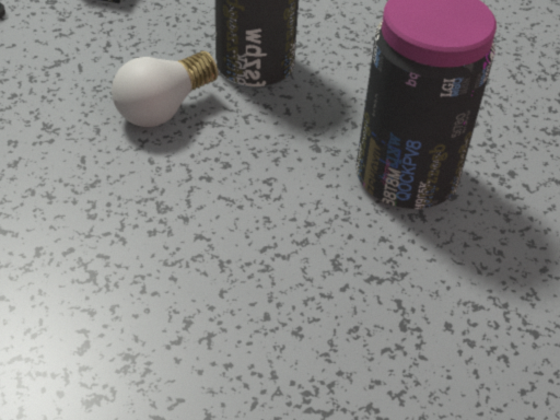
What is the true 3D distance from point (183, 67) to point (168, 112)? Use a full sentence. The vector from point (183, 67) to point (168, 112) has a length of 1.5 inches.
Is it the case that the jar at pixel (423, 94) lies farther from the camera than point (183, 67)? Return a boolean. False
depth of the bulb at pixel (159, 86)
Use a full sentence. From the viewpoint of this photo, the bulb at pixel (159, 86) is 24.9 inches away.
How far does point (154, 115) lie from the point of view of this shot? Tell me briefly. The depth of point (154, 115) is 25.2 inches.
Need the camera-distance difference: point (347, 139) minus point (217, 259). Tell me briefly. Depth-wise, point (347, 139) exceeds point (217, 259) by 3.5 inches.
